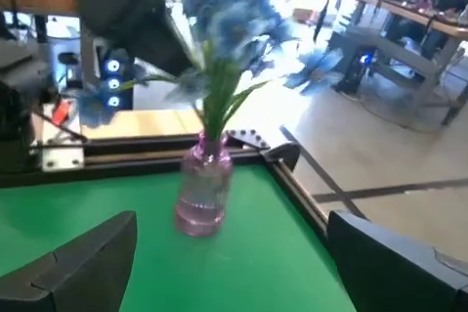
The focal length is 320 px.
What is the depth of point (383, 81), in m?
3.60
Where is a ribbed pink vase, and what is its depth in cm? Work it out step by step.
Pixel: (206, 162)
Opposite edges: (182, 181), (229, 188)
Apparent span = √((229 - 182)² + (188 - 181)²) = 48 px
Physical span ≈ 5.4 cm
Depth = focal length · physical span / apparent span = 320 · 5.4 / 48 = 36.0 cm
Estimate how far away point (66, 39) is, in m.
2.40
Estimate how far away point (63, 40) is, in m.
2.40
